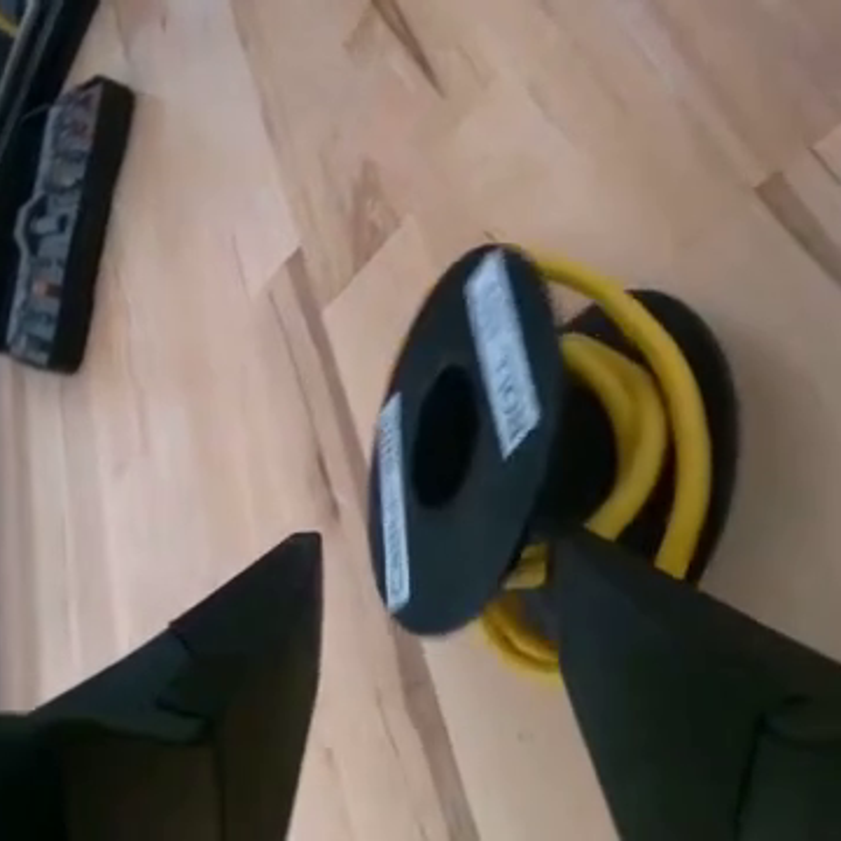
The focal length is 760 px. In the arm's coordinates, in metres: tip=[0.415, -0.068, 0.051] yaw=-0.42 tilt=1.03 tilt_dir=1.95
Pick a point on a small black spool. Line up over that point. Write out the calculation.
Small black spool: pixel (442, 445)
Going straight down, the gripper lands at: (471, 561)
Error right in the picture ≈ -0.014 m
Error up in the picture ≈ 0.022 m
Picture right, in the arm's axes = (cos(yaw), sin(yaw)) = (cos(-0.42), sin(-0.42)) = (0.913, -0.408)
Picture up, in the arm's axes = (-sin(yaw), cos(yaw)) = (0.408, 0.913)
Move = error right · picture right + error up · picture up = -0.014 · (0.913, -0.408) + 0.022 · (0.408, 0.913) = (-0.004, 0.026) m
New position = tip + move = (0.415, -0.068) + (-0.004, 0.026) = (0.411, -0.042) m
Distance to move = √((-0.004)² + 0.026²) = 0.026 m
Lined up to begin with (within 0.02 m)? 0.026 ≥ 0.02, so no
